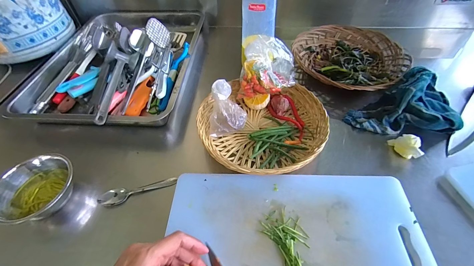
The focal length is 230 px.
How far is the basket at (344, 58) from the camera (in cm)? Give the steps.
Opposite edges: (291, 48), (411, 66)
Physical size ≈ 28.4 cm
Size in the image = √((411 − 291)² + (66 − 48)²) = 121 px
Distance from the camera = focal length × physical size ÷ size in the image = 230 × 28.4 ÷ 121 = 54.0 cm
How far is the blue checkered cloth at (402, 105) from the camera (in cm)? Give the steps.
Opposite edges: (342, 120), (462, 120)
Physical size ≈ 21.7 cm
Size in the image = 462 − 342 = 120 px
Distance from the camera = focal length × physical size ÷ size in the image = 230 × 21.7 ÷ 120 = 41.6 cm
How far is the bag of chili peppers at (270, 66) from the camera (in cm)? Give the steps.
Opposite edges: (263, 35), (263, 94)
Physical size ≈ 11.8 cm
Size in the image = 94 − 35 = 59 px
Distance from the camera = focal length × physical size ÷ size in the image = 230 × 11.8 ÷ 59 = 46.0 cm
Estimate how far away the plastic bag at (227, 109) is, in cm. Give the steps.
Opposite edges: (224, 79), (224, 135)
Physical size ≈ 10.2 cm
Size in the image = 135 − 79 = 56 px
Distance from the camera = focal length × physical size ÷ size in the image = 230 × 10.2 ÷ 56 = 41.9 cm
